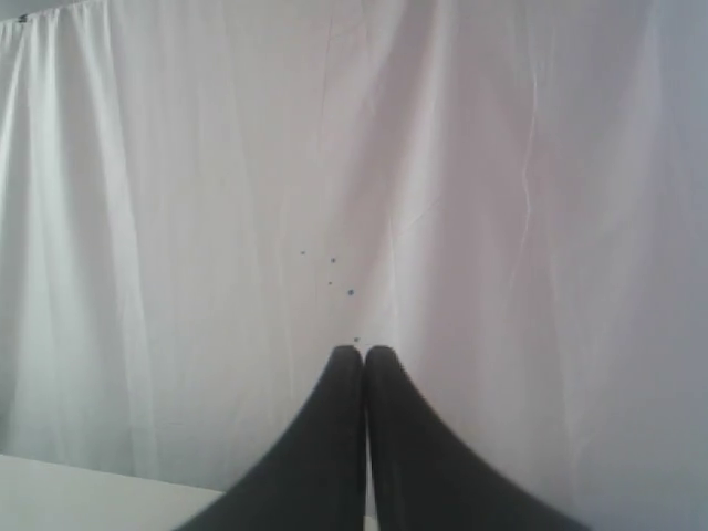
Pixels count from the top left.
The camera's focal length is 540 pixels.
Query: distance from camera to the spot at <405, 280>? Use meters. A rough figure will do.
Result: 0.86 meters
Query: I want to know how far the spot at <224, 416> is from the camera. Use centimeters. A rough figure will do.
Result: 103 centimeters
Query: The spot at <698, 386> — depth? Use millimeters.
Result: 703 millimeters
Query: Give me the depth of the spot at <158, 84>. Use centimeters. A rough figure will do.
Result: 105 centimeters
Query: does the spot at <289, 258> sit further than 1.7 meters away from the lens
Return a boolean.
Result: False
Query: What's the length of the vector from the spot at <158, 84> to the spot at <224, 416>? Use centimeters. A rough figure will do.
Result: 64 centimeters
